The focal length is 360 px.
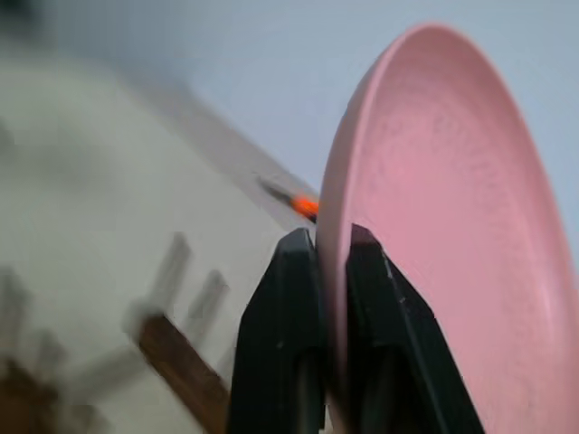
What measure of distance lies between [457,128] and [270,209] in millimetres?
382

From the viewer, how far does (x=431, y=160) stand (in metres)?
0.161

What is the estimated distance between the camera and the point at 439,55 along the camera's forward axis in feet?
0.465

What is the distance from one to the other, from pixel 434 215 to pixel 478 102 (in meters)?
0.065

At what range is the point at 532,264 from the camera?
7.80 inches

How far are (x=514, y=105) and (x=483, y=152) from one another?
0.087 ft

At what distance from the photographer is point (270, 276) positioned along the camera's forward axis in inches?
2.74

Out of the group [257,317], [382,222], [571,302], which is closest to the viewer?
[257,317]

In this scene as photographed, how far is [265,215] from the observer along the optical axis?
513 mm

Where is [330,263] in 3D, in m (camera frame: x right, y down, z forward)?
(0.009, 0.010, 0.073)

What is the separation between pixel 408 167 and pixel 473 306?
7.7 cm

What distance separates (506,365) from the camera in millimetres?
171

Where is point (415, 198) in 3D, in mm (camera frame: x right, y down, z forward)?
(55, -8, 150)

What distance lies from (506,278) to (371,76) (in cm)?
15.1

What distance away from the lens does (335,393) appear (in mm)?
68

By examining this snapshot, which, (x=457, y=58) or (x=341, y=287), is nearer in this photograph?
(x=341, y=287)

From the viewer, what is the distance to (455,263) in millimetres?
164

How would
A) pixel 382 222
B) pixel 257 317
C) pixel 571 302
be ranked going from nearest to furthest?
pixel 257 317
pixel 382 222
pixel 571 302

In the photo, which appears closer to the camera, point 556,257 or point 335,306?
point 335,306

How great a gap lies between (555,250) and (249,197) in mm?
400

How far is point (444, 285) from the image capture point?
0.505 ft

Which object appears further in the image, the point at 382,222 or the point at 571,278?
the point at 571,278

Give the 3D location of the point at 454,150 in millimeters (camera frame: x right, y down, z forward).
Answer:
(83, -32, 173)
